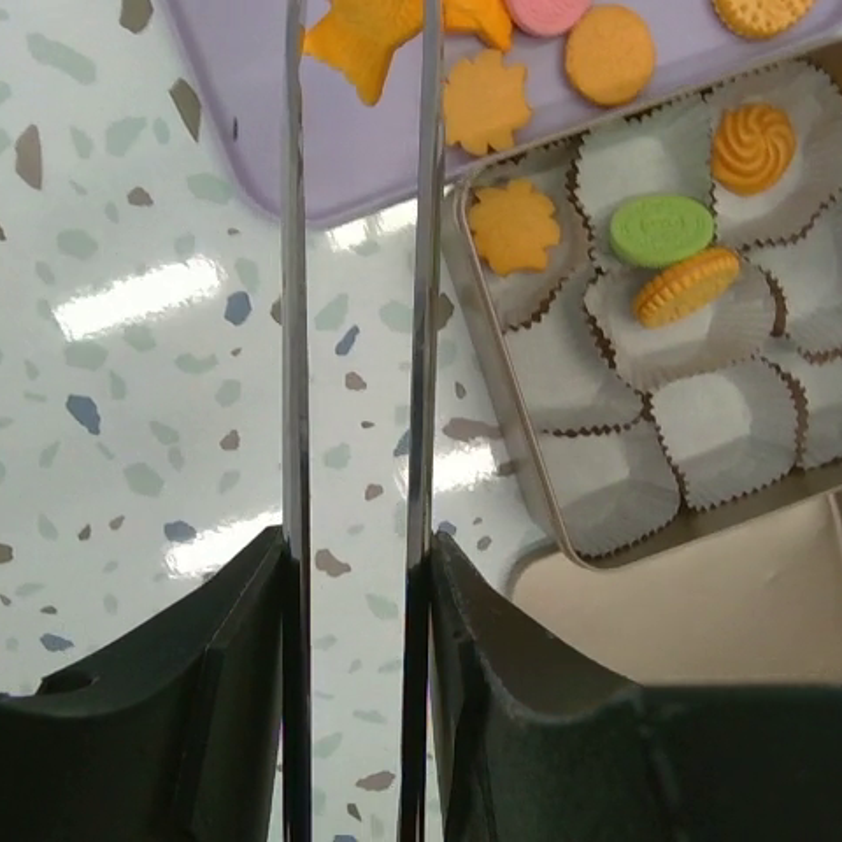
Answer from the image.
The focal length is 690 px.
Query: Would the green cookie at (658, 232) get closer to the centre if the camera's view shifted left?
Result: no
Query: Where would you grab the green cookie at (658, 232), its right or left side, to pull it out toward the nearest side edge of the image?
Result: right
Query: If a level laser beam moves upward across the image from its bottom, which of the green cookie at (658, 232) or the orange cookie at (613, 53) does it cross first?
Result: the green cookie
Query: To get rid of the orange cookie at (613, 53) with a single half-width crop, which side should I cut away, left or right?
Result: right
